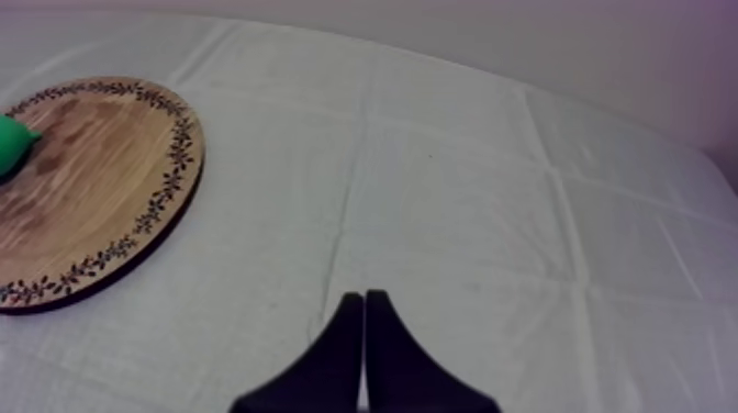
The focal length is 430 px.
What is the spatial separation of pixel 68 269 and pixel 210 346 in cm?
12.7

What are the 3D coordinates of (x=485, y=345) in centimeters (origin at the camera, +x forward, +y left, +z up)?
(30.1, -7.8, -10.2)

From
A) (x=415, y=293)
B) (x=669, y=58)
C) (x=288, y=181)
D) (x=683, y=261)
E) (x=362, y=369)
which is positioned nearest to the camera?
(x=362, y=369)

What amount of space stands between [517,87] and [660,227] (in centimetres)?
29.3

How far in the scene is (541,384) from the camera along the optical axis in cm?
28.3

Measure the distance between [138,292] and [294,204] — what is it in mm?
147

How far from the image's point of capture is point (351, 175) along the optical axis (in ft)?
1.29

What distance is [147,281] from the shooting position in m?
0.27

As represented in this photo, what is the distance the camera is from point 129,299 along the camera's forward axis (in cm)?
25.7

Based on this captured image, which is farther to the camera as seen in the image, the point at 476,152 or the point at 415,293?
the point at 476,152

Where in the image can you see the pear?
(11, 144)

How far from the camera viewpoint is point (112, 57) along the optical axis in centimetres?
45.6

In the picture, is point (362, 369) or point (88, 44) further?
point (88, 44)

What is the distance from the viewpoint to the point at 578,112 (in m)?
0.60

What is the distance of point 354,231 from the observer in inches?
13.70

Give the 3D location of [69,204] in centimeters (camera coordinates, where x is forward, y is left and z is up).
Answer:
(29.3, 26.5, 0.3)

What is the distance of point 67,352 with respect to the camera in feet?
0.71

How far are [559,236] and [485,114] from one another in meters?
0.20

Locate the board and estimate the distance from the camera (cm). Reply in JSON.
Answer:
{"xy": [100, 208], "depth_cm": 29.8}
